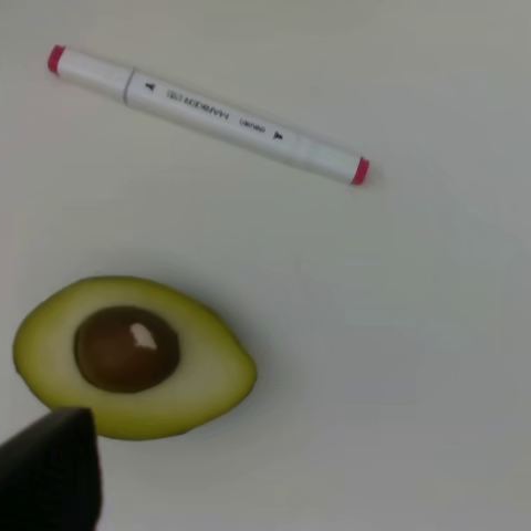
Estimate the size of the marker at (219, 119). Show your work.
True span ≈ 16.0 cm
Edges: (49, 56), (367, 175)
Apparent span = sqrt((367 - 49)^2 + (175 - 56)^2) = 340 px
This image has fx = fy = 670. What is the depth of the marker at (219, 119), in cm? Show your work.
Distance from the camera = focal length * true span / apparent span = 670 * 16.0 / 340 = 31.5 cm
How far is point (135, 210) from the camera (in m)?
0.317
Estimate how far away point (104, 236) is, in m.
0.311
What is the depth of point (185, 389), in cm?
27.0
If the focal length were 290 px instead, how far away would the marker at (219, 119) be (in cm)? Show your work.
Distance from the camera = focal length * true span / apparent span = 290 * 16.0 / 340 = 13.6 cm
